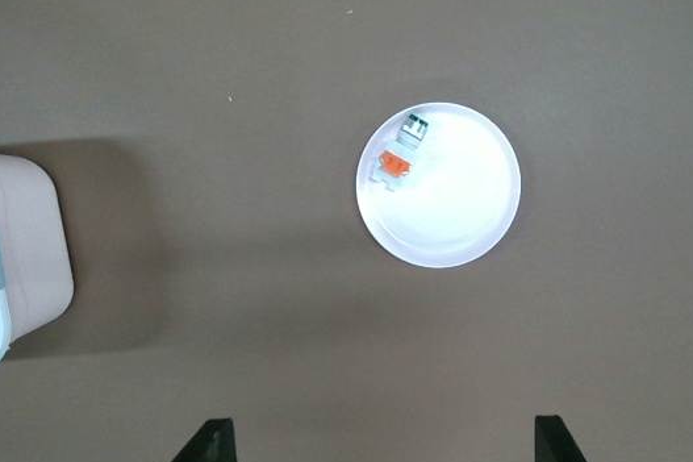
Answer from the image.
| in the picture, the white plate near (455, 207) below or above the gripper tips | above |
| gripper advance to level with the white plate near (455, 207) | 433mm |
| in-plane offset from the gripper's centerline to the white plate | right by 57mm and up by 50mm |
